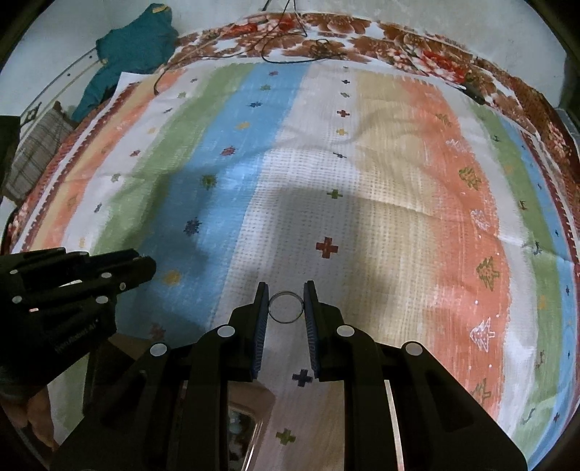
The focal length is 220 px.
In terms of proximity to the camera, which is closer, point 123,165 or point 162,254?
point 162,254

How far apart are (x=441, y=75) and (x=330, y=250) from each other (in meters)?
0.619

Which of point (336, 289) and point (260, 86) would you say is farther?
point (260, 86)

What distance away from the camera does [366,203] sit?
0.216m

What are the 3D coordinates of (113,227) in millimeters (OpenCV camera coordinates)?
(-234, -13, 229)

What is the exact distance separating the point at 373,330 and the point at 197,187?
241 millimetres

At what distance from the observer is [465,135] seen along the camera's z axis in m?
0.273

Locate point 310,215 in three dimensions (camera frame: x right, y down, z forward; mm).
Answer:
(20, -21, 216)

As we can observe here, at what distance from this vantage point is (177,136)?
11.88 inches

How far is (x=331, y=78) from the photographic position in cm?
35.1

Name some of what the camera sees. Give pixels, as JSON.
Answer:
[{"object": "thin ring", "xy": [285, 307]}, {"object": "teal garment", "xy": [134, 47]}]

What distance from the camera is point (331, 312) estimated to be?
0.316ft

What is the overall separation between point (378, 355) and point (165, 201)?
0.269m

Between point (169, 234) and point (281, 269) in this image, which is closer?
point (281, 269)

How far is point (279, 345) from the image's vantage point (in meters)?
0.168

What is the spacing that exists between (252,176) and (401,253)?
0.177 m

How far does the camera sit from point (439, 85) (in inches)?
14.01

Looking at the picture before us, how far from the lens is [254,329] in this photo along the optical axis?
0.084m
